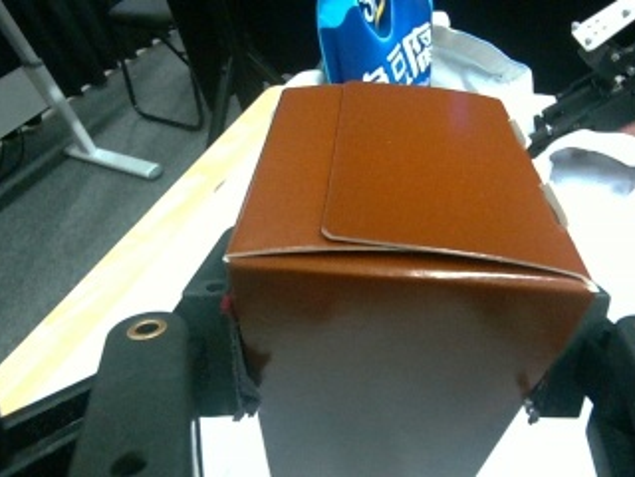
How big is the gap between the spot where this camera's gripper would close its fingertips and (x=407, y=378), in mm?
39

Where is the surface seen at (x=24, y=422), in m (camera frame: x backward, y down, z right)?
(-0.066, 0.028, -0.044)

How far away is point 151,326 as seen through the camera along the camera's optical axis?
0.246 ft

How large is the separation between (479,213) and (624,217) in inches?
16.15

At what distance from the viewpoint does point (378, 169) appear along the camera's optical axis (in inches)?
3.14

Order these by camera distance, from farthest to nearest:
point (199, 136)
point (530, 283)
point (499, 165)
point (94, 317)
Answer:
point (199, 136) → point (94, 317) → point (499, 165) → point (530, 283)

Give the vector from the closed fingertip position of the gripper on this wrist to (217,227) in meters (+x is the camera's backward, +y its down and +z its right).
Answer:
(-0.358, -0.019, -0.122)

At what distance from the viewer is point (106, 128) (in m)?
1.933

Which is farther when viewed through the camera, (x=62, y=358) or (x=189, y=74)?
(x=189, y=74)

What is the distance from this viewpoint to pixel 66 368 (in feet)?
1.247

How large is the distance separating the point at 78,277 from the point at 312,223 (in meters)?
1.468

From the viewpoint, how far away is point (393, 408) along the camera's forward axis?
0.085 meters

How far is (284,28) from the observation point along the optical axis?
1457mm

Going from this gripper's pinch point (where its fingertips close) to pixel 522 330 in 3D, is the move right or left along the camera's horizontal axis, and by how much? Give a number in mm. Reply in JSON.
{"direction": "right", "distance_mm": 19}

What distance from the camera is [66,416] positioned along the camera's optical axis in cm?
7.0

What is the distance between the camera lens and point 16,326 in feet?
4.080

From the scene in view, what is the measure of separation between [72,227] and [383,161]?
1.656m

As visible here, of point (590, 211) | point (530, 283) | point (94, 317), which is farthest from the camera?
point (94, 317)

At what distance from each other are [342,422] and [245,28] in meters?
1.594

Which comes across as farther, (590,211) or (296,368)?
(590,211)

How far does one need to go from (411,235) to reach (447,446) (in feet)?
0.180

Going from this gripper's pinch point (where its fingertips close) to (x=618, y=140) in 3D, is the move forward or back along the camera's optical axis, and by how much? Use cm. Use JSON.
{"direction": "forward", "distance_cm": 25.5}

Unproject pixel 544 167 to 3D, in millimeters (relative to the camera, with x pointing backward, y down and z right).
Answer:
(-410, -69, 222)

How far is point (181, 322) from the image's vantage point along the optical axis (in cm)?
7.4

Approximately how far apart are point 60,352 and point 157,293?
0.345 ft

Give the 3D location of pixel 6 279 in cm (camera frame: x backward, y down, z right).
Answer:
(-138.3, 12.8, -97.2)

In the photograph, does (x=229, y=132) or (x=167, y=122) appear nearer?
(x=229, y=132)
